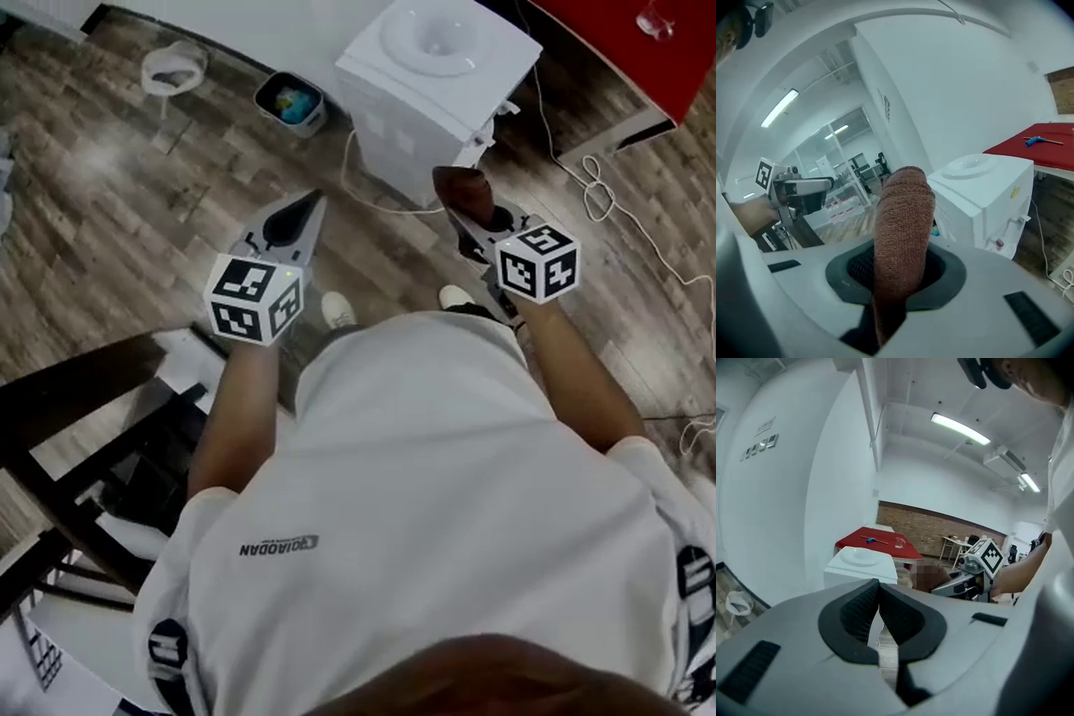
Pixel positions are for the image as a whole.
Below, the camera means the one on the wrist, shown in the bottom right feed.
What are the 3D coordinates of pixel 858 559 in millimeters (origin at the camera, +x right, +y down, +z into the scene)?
(-151, 93, 418)

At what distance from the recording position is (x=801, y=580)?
0.44 meters

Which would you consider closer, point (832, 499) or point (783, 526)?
point (783, 526)

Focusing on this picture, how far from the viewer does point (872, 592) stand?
0.09 m

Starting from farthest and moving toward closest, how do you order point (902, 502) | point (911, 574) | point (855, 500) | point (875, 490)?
point (902, 502) > point (875, 490) > point (855, 500) > point (911, 574)

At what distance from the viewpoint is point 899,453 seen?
8.079ft

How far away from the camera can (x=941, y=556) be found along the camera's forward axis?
10.984 feet

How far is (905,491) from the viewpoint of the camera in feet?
8.95

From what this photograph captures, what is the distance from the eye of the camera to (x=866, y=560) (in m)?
0.42

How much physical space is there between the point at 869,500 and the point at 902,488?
3.444ft

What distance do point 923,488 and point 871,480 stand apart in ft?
4.96

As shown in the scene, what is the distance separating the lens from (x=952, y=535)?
3.21 m

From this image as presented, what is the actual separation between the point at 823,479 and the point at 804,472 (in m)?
0.12

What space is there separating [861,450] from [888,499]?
5.921 feet

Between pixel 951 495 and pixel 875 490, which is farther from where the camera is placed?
pixel 951 495

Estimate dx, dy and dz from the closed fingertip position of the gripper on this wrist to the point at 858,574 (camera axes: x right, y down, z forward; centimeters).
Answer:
(-11.7, 8.4, 23.6)

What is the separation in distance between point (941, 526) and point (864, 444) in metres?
2.87

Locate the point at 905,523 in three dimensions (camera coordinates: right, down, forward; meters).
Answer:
(0.314, -0.390, 3.032)

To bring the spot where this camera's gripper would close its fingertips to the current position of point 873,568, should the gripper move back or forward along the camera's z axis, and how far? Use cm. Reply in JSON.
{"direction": "forward", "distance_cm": 29.3}

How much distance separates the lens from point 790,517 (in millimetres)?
364

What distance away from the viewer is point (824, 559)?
0.64 m

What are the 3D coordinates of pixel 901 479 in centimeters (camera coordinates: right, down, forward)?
(21.0, -151.9, 263.9)

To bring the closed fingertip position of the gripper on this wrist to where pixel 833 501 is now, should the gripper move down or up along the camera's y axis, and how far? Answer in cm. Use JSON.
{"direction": "up", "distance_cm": 30.2}

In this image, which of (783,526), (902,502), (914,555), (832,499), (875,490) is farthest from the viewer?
(902,502)

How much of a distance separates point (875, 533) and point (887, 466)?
6.832 feet

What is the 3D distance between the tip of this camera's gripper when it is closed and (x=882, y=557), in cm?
41.9

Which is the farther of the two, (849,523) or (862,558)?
(849,523)
